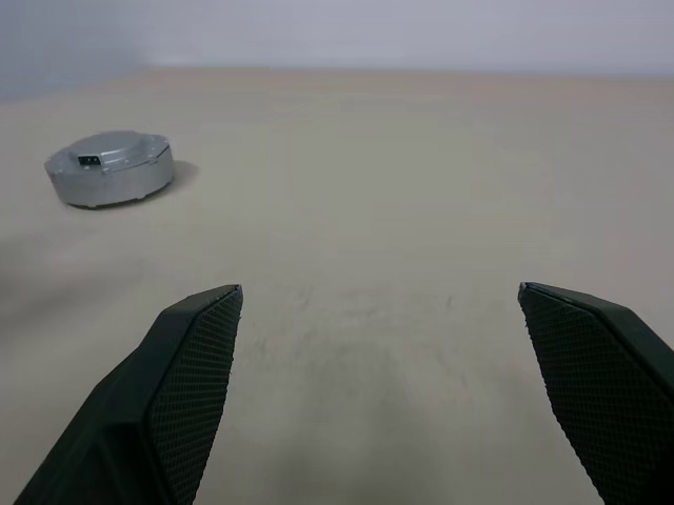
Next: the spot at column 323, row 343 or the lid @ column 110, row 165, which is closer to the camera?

The spot at column 323, row 343.

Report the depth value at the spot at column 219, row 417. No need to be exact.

I'd estimate 3 inches.

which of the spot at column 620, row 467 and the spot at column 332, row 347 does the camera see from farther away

I'd go with the spot at column 332, row 347.

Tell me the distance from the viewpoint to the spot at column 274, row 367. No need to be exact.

7 inches from the camera.

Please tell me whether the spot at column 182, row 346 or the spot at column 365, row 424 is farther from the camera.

The spot at column 365, row 424 is deeper.

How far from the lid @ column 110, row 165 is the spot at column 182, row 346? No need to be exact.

Approximately 10 inches.

